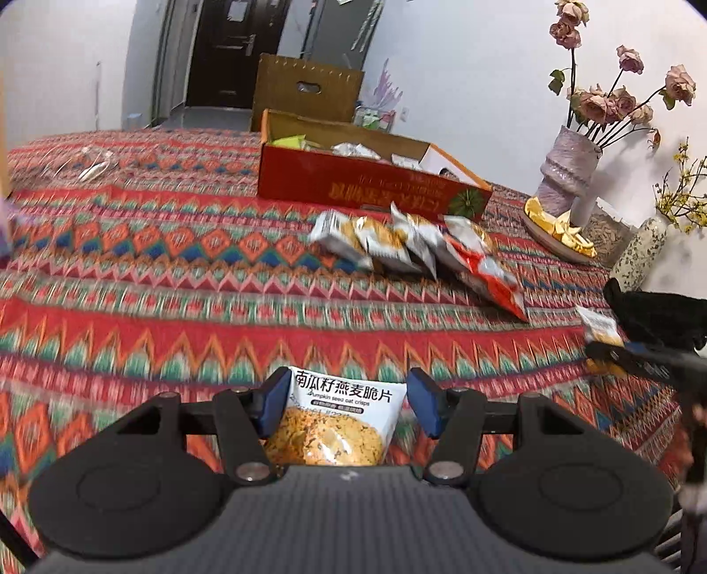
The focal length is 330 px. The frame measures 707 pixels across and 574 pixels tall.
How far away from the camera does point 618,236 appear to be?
520 mm

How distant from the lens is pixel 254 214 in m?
0.332

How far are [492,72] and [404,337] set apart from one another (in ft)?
4.238

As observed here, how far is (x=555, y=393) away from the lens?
0.241 m

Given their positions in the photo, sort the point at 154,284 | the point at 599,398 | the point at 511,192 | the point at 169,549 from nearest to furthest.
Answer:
the point at 169,549 → the point at 154,284 → the point at 599,398 → the point at 511,192

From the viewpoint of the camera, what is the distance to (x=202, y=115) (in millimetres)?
3247

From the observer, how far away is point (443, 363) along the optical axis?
0.783 ft

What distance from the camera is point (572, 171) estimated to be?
59.4 cm

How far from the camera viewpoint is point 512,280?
0.296 metres

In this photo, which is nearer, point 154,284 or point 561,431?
point 561,431

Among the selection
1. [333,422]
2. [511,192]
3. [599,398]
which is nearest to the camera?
[333,422]

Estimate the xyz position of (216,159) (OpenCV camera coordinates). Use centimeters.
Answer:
(-20.0, -20.1, 43.3)

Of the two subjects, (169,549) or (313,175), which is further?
(313,175)

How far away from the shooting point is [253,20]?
9.805ft

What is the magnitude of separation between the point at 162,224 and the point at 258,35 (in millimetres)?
4473

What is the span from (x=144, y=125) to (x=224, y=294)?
3196mm

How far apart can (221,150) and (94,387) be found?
43.0 centimetres

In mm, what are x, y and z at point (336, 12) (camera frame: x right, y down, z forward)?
(-121, -2371, 2011)

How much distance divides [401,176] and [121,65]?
2.583 metres

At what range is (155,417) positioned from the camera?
3.17 inches

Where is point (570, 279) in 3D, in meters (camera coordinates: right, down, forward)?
(0.345, -0.024, 0.438)

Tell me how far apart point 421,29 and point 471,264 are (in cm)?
199.6

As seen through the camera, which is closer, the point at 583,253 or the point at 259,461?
the point at 259,461
